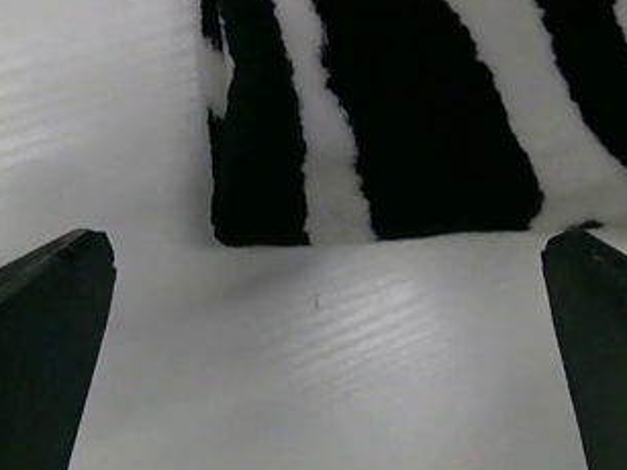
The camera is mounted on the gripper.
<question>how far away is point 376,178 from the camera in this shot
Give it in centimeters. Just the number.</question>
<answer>21.0</answer>
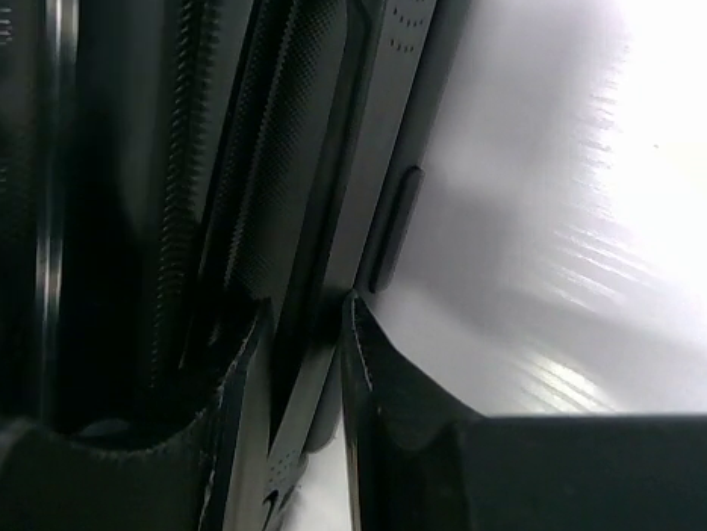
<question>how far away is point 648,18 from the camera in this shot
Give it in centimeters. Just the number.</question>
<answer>15.2</answer>
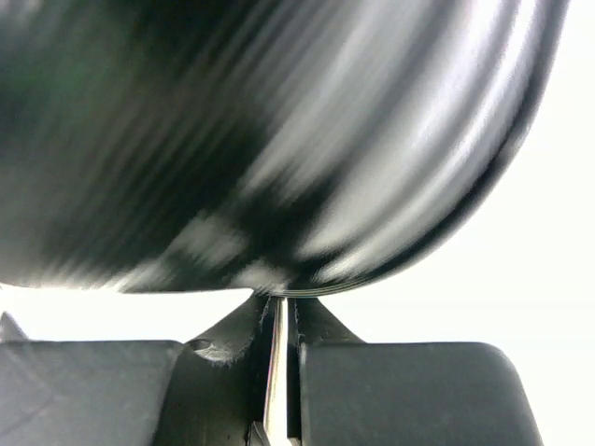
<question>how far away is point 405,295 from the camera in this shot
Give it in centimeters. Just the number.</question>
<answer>20.4</answer>
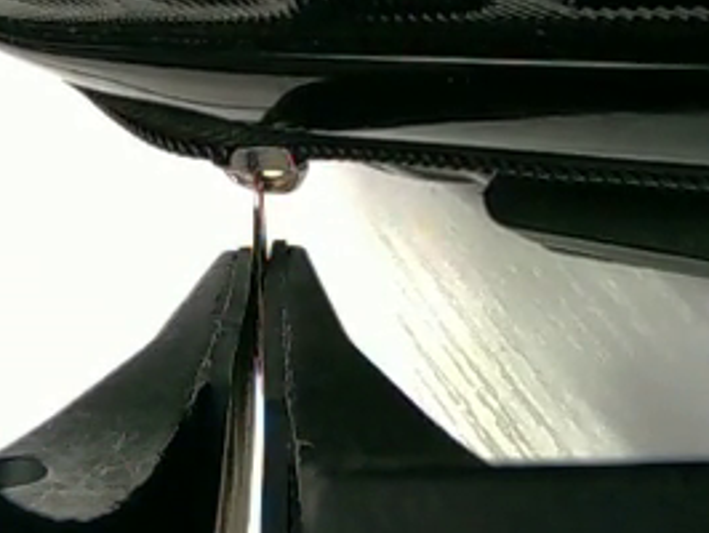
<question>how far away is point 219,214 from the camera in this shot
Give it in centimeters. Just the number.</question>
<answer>25.8</answer>
